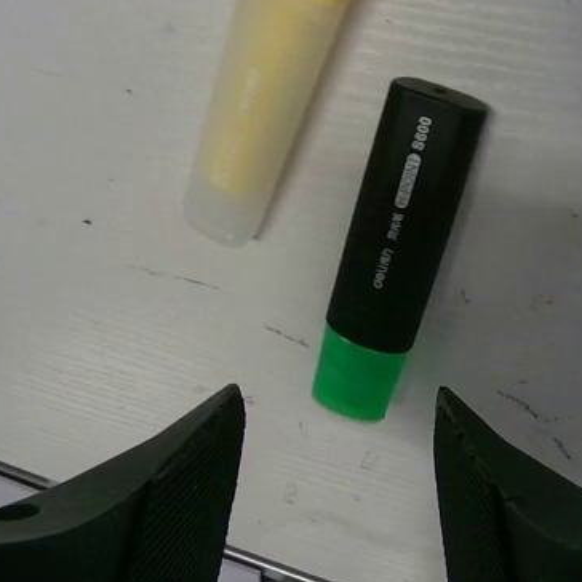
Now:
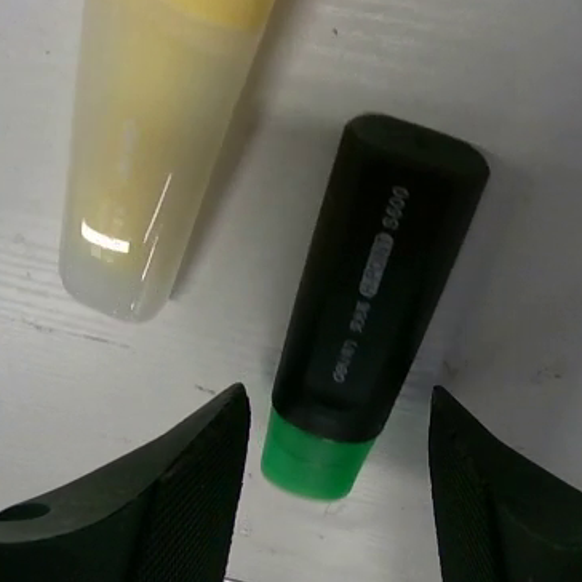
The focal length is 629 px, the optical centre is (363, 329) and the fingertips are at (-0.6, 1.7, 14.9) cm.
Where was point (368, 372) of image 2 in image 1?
[401, 280]
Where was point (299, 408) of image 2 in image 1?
[348, 318]
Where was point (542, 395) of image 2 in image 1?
[540, 321]
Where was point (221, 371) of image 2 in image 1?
[287, 309]
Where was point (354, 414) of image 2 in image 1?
[390, 323]
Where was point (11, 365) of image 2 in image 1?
[124, 311]
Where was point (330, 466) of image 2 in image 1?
[369, 377]
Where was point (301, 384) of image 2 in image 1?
[349, 293]
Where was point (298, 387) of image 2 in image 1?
[346, 297]
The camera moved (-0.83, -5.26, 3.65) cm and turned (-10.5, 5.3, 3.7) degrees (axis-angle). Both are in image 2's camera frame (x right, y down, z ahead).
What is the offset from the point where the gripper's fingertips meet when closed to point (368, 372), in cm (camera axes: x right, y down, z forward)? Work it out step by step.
In image 1: (401, 280)
Lens distortion: small
With the camera's turn undone = (401, 280) rotated by (10.5, -5.3, -3.7) degrees = (336, 161)
Parallax in y = 161 − 372 = -211 px
Pixels from centre = 161 − 329 = -168 px
Depth = (focal length × move down − pixels from centre × move ahead) ÷ parallax = (629 × (-5.26) − (-168) × 3.65) ÷ (-211) = (-3308.54 − (-613.2)) ÷ (-211) = -2695.34 ÷ (-211) = 12.8 cm
Right of the camera = (x − centre x) × depth ÷ focal length = (368 − 363) × 12.8 ÷ 629 = 0.1 cm
Down from the camera = (y − centre y) × depth ÷ focal length = (372 − 329) × 12.8 ÷ 629 = 0.9 cm
From the fingertips = (right, down, depth) − fingertips = (0.1, 0.9, 12.8) − (-0.6, 1.7, 14.9) = (0.7, -0.8, -2.1) cm
Between the fingers? no
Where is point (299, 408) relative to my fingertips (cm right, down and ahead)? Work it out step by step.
In image 1: (348, 318)
Lens distortion: small
With the camera's turn undone = (348, 318) rotated by (10.5, -5.3, -3.7) degrees = (284, 203)
Parallax in y = 203 − 408 = -205 px
Pixels from centre = 203 − 329 = -126 px
Depth = (focal length × move down − pixels from centre × move ahead) ÷ parallax = (629 × (-5.26) − (-126) × 3.65) ÷ (-205) = (-3308.54 − (-459.9)) ÷ (-205) = -2848.64 ÷ (-205) = 13.9 cm
Right of the camera = (x − centre x) × depth ÷ focal length = (299 − 363) × 13.9 ÷ 629 = -1.4 cm
Down from the camera = (y − centre y) × depth ÷ focal length = (408 − 329) × 13.9 ÷ 629 = 1.7 cm
From the fingertips = (right, down, depth) − fingertips = (-1.4, 1.7, 13.9) − (-0.6, 1.7, 14.9) = (-0.8, 0.0, -1.0) cm
Between the fingers? yes
